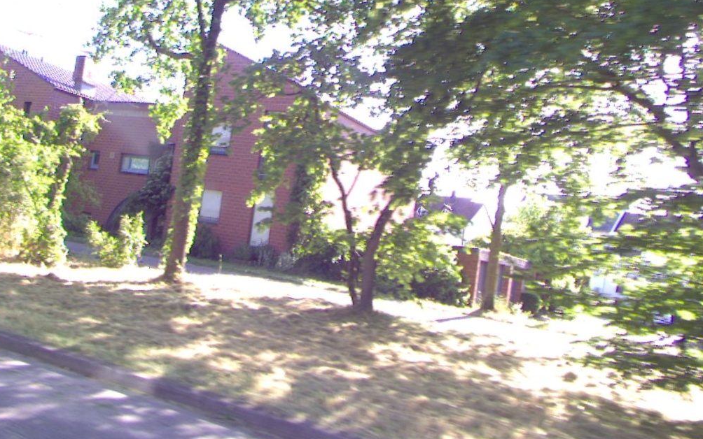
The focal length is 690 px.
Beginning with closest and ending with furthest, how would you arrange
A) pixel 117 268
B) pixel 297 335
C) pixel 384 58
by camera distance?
pixel 384 58 → pixel 297 335 → pixel 117 268

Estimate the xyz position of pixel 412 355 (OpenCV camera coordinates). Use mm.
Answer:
(836, 1867, 9988)

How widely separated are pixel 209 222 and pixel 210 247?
6.63 feet

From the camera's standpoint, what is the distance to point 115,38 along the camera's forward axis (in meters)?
18.0

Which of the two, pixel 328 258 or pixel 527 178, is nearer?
pixel 527 178

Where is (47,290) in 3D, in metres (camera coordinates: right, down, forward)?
(-4.64, 1.05, 10.15)

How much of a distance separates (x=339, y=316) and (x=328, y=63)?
4596mm

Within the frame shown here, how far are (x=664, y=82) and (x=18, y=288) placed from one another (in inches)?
367

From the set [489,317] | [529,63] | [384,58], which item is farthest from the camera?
[489,317]

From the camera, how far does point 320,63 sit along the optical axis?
14022 mm

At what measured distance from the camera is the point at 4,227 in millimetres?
13459

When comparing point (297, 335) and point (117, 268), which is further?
point (117, 268)

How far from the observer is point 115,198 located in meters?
30.1

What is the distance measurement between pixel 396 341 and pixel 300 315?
178cm

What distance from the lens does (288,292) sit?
17.8m

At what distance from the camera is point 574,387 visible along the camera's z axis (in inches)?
374

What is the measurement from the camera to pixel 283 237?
2432 centimetres

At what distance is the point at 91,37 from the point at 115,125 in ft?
44.4

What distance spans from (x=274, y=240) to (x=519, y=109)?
16.4m

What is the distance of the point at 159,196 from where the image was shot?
26715mm

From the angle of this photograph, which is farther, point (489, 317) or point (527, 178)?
point (489, 317)

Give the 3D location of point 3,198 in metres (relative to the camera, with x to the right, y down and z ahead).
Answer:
(-6.93, -0.40, 13.12)

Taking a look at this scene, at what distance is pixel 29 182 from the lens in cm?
1323
